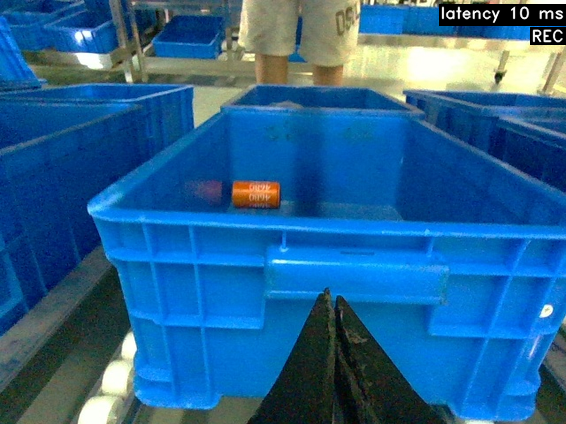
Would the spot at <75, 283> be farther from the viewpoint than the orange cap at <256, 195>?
No.
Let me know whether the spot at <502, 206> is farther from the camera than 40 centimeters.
No.
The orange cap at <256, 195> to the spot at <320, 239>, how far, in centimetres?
36.6 centimeters.
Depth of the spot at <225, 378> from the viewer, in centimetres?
25.8 centimeters.
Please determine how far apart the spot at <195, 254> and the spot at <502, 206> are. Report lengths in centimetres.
25.6 centimeters.
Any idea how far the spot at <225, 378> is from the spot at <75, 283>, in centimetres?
21.7 centimeters.
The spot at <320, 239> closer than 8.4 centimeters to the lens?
No.
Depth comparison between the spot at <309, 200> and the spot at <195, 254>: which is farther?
The spot at <309, 200>.
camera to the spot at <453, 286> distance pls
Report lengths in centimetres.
21.7 centimeters.
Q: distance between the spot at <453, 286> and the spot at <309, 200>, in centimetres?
41.4 centimeters.
